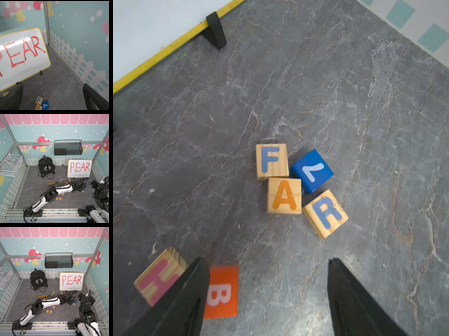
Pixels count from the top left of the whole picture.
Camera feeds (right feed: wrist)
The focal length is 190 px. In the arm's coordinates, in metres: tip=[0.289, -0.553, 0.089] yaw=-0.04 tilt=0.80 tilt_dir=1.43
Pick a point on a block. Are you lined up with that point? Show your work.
Block: at (284, 195)
Spot straight below the gripper: (257, 252)
Error right in the picture ≈ 0.022 m
Error up in the picture ≈ 0.045 m
Picture right, in the arm's axes = (cos(yaw), sin(yaw)) = (cos(-0.04), sin(-0.04)) = (0.999, -0.040)
Picture up, in the arm's axes = (-sin(yaw), cos(yaw)) = (0.040, 0.999)
Move = error right × picture right + error up × picture up = 0.022 × (0.999, -0.040) + 0.045 × (0.040, 0.999) = (0.024, 0.044) m
Goal = tip + move = (0.289, -0.553) + (0.024, 0.044) = (0.313, -0.509) m
Distance to move = √(0.024² + 0.044²) = 0.050 m
Lined up (within 0.02 m)? 0.050 ≥ 0.02, so no
